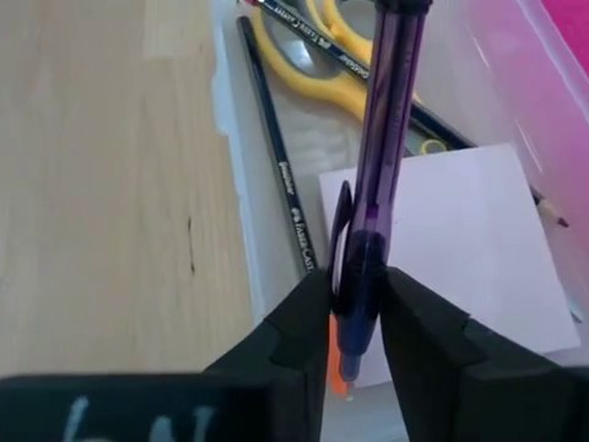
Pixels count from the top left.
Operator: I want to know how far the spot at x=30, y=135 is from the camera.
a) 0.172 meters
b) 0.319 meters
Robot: a
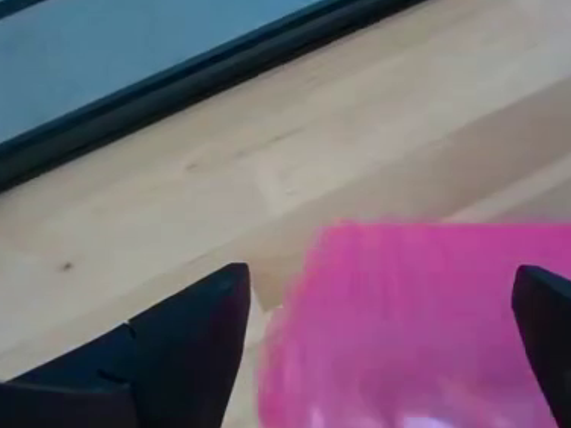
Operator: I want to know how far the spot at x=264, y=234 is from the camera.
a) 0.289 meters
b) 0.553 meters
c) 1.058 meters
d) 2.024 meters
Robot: a
